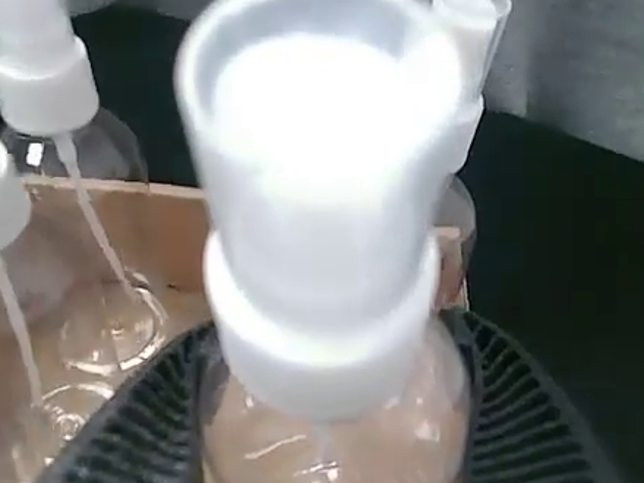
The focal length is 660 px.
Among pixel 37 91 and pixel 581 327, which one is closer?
pixel 37 91

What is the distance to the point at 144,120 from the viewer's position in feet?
1.132

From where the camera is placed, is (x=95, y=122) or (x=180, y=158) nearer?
(x=95, y=122)

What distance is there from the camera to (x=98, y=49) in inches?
15.22

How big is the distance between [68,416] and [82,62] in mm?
122

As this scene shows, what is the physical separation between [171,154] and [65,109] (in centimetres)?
16.3

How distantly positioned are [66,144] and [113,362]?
0.095 meters

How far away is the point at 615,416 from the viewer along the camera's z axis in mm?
239

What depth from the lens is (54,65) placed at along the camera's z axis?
0.160 meters

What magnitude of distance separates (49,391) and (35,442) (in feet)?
0.058

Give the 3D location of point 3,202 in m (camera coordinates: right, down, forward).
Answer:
(-0.065, -0.008, 0.140)

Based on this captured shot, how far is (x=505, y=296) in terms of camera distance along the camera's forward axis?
0.903 ft

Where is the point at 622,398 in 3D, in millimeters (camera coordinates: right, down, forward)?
(112, 58, 243)

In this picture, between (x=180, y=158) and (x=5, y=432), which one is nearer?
(x=5, y=432)

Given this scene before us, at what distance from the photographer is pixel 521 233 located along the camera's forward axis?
0.300m

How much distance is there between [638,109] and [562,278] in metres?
0.117

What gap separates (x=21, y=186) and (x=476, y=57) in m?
0.103

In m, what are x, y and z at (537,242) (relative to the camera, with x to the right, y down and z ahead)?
(0.098, 0.000, 0.297)

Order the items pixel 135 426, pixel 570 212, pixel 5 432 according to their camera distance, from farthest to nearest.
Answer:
pixel 570 212
pixel 5 432
pixel 135 426

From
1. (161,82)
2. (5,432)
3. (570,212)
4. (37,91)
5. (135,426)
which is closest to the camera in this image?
(135,426)

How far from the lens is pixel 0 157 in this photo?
13.9 cm

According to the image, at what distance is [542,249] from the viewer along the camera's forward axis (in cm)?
29.4

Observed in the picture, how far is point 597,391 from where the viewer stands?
245 millimetres
